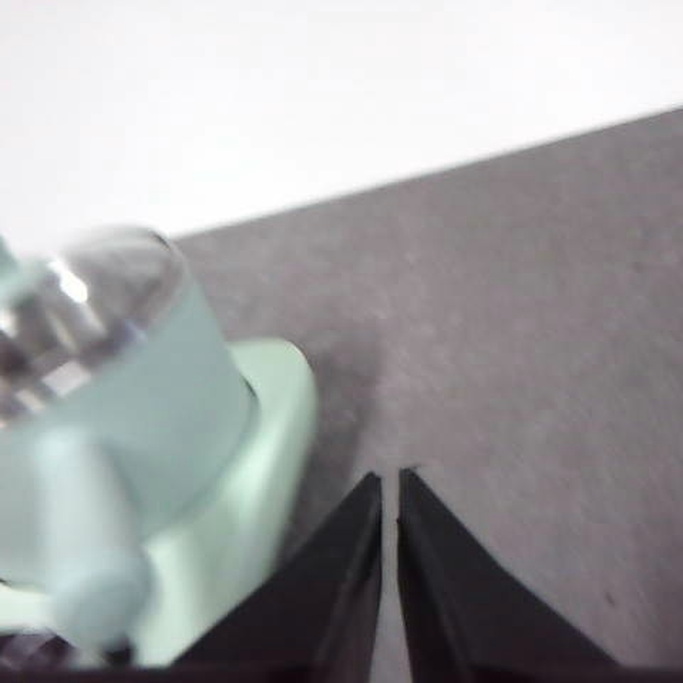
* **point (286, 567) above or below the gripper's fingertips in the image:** below
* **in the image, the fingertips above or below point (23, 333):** below
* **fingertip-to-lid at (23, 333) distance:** 9.1 in
